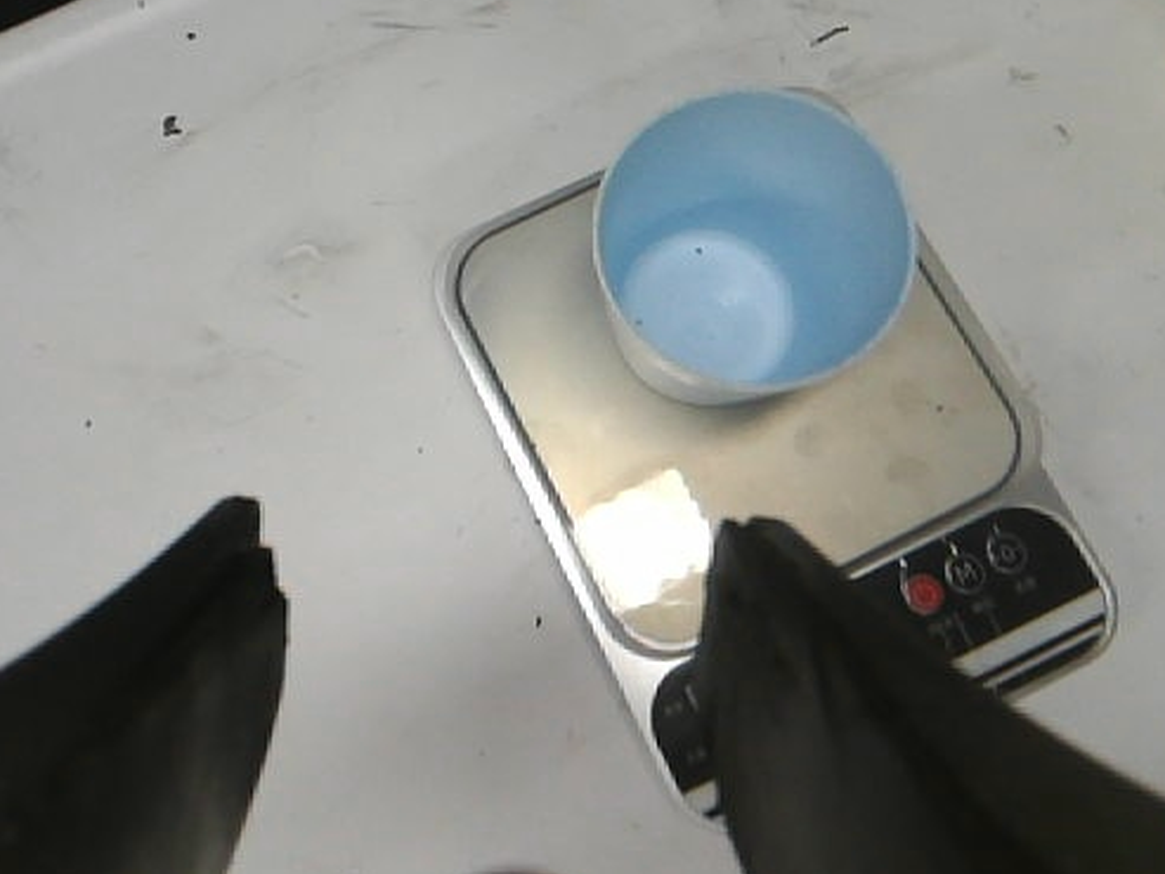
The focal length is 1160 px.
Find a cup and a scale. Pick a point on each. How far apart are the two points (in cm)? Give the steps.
Cup: pixel (755, 230), depth ~ 34.6 cm
Scale: pixel (901, 461), depth ~ 34.5 cm
Difference across the image ~ 8.1 cm
Depth difference = 34.6 - 34.5 = 0.1 cm
Straight-line distance = sqrt(difference across the image**2 + depth difference**2) = sqrt(8.1**2 + 0.1**2) = 8.1 cm
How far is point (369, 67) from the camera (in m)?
0.42
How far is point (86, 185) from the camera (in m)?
0.41
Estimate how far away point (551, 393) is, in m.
0.35
